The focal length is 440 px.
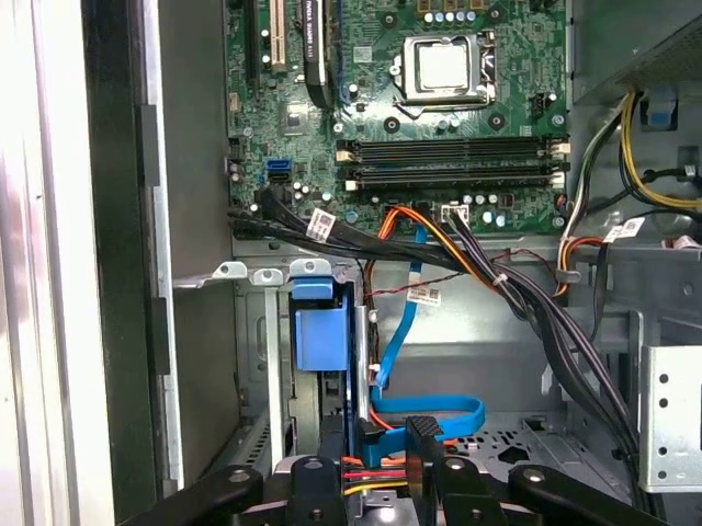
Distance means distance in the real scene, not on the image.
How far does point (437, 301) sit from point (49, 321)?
0.32m

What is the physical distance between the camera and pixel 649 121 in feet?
1.04

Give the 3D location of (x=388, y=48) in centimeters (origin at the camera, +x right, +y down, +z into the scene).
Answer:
(2.9, -16.0, 31.3)

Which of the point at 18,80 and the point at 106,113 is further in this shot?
the point at 18,80

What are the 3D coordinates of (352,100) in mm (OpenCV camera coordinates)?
(3, -124, 317)

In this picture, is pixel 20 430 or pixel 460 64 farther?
pixel 20 430

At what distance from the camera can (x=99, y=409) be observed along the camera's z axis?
0.36 metres

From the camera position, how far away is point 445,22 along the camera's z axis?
307mm

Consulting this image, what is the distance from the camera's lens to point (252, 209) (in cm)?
31.1

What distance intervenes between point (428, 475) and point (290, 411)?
0.08 metres

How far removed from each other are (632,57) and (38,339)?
1.548 feet

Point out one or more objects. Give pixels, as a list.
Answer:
- light blue flat data cable (433,406)

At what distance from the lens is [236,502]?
0.336 ft

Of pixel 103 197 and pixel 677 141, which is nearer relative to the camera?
pixel 103 197

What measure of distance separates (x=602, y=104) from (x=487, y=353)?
204 millimetres

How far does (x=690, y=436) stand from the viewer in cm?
17.4

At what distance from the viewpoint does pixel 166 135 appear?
0.17 metres

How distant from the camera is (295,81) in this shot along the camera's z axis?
1.040 feet
